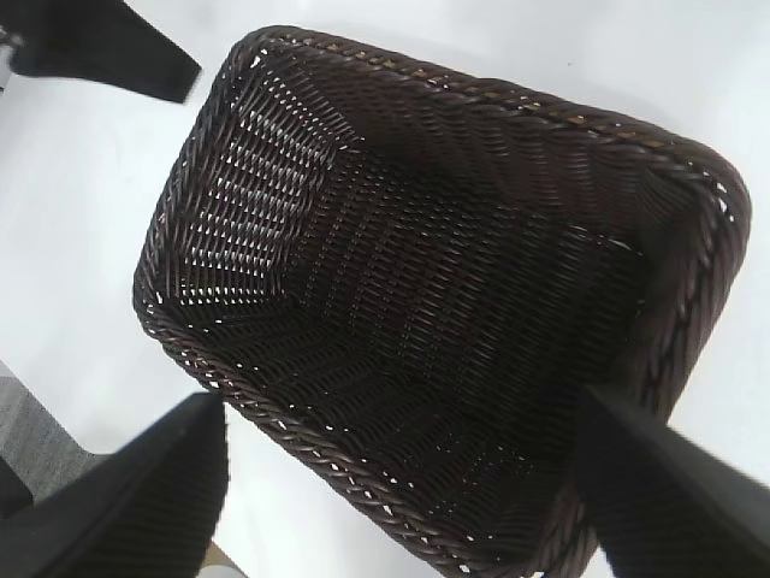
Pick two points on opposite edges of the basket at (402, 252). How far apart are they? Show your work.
Actual size ≈ 19.4 cm
Edge pixels: (327, 482), (520, 88)
Size in pixels = √((520 - 327)² + (482 - 88)²) = 439 px
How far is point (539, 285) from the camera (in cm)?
34.3
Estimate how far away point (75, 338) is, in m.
0.520
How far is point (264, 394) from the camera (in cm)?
30.9
